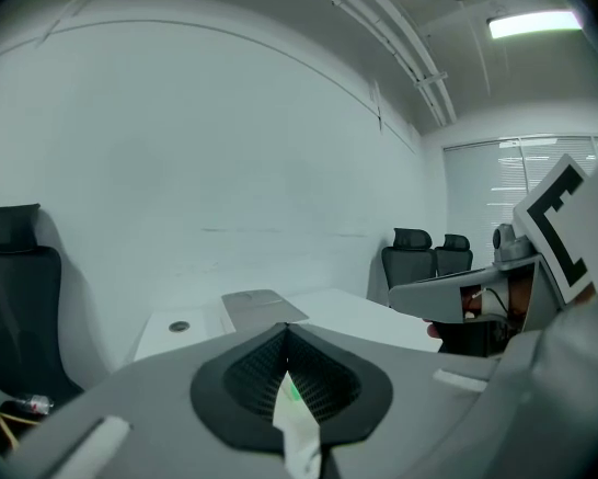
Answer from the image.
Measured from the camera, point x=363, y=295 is one thousand one hundred seventy-eight millimetres away.
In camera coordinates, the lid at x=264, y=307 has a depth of four hundred sixty-six millimetres.
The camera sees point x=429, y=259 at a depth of one thousand one hundred seventy-five millimetres.
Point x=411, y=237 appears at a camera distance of one thousand two hundred seventeen millimetres.
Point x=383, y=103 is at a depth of one thousand four hundred ten millimetres.
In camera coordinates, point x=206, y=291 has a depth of five hundred seventy-six millimetres.
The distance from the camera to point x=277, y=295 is five hundred seventy-one millimetres.
